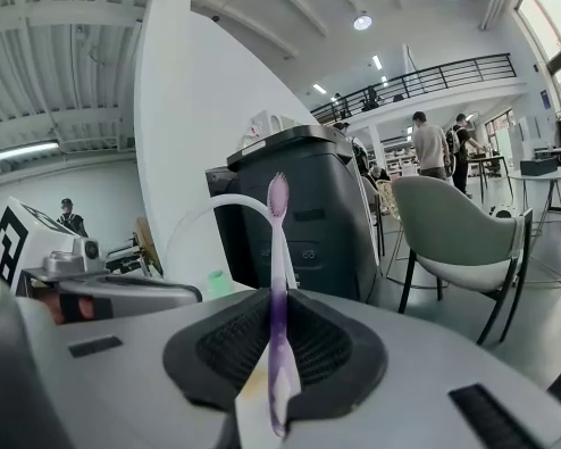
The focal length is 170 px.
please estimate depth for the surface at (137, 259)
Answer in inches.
About 33.9 in
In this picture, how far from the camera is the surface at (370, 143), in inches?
About 179.2 in
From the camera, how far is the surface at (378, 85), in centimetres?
About 374.7 cm
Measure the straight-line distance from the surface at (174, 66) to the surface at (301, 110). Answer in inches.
About 113.1 in
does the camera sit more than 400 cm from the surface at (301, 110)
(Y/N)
N
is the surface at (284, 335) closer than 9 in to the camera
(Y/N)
Y
